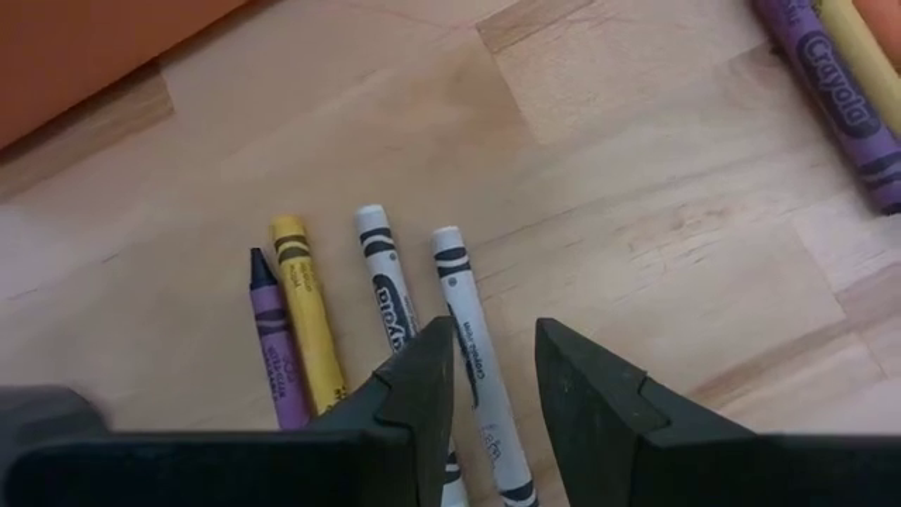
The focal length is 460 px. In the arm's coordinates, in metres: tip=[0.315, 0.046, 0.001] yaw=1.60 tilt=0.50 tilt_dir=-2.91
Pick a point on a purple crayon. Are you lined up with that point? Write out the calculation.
Purple crayon: at (870, 147)
Where the gripper would land: (497, 335)
Error right in the image ≈ 0.090 m
Error up in the image ≈ 0.045 m
Image right, in the arm's axes = (cos(yaw), sin(yaw)) = (cos(1.60), sin(1.60)) = (-0.029, 1.000)
Image up, in the arm's axes = (-sin(yaw), cos(yaw)) = (-1.000, -0.029)
Move = error right · image right + error up · image up = 0.090 · (-0.029, 1.000) + 0.045 · (-1.000, -0.029) = (-0.048, 0.089) m
New position = tip + move = (0.315, 0.046) + (-0.048, 0.089) = (0.267, 0.135) m
Length of the move = √((-0.048)² + 0.089²) = 0.101 m
Lined up (within 0.02 m)? 0.101 ≥ 0.02, so no
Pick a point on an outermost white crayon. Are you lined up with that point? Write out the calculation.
Outermost white crayon: at (514, 485)
Where the gripper would land: (497, 335)
Error right in the image ≈ 0.004 m
Error up in the image ≈ -0.036 m
Image right, in the arm's axes = (cos(yaw), sin(yaw)) = (cos(1.60), sin(1.60)) = (-0.029, 1.000)
Image up, in the arm's axes = (-sin(yaw), cos(yaw)) = (-1.000, -0.029)
Move = error right · image right + error up · image up = 0.004 · (-0.029, 1.000) + (-0.036) · (-1.000, -0.029) = (0.036, 0.005) m
New position = tip + move = (0.315, 0.046) + (0.036, 0.005) = (0.351, 0.051) m
Length of the move = √(0.036² + 0.005²) = 0.036 m
Lined up (within 0.02 m)? 0.036 ≥ 0.02, so no
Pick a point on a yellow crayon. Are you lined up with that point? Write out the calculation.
Yellow crayon: at (289, 234)
Where the gripper would land: (497, 335)
Error right in the image ≈ -0.057 m
Error up in the image ≈ 0.028 m
Image right, in the arm's axes = (cos(yaw), sin(yaw)) = (cos(1.60), sin(1.60)) = (-0.029, 1.000)
Image up, in the arm's axes = (-sin(yaw), cos(yaw)) = (-1.000, -0.029)
Move = error right · image right + error up · image up = -0.057 · (-0.029, 1.000) + 0.028 · (-1.000, -0.029) = (-0.026, -0.058) m
New position = tip + move = (0.315, 0.046) + (-0.026, -0.058) = (0.289, -0.012) m
Length of the move = √((-0.026)² + (-0.058)²) = 0.064 m
Lined up (within 0.02 m)? 0.064 ≥ 0.02, so no
